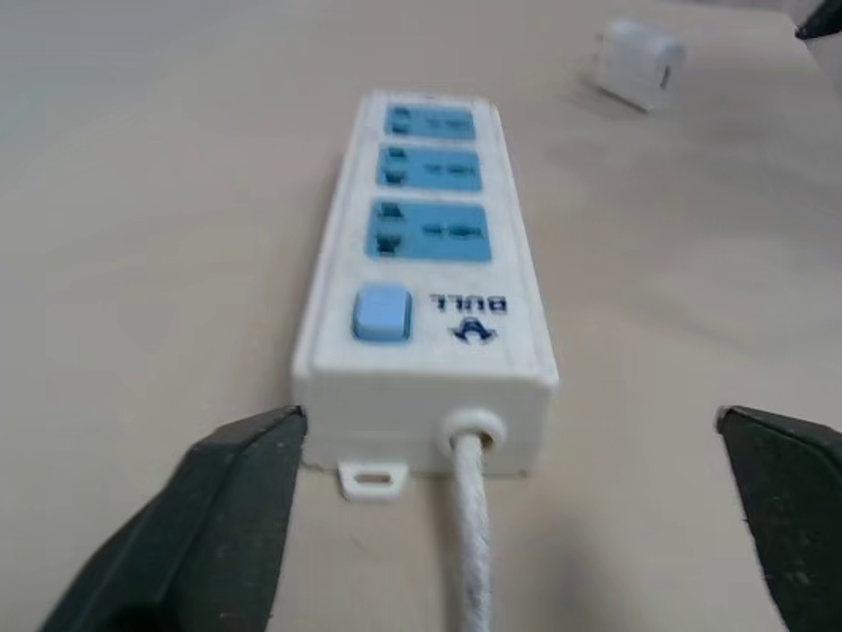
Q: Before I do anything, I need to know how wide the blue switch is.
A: about 0.012 metres
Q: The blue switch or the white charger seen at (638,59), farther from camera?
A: the white charger
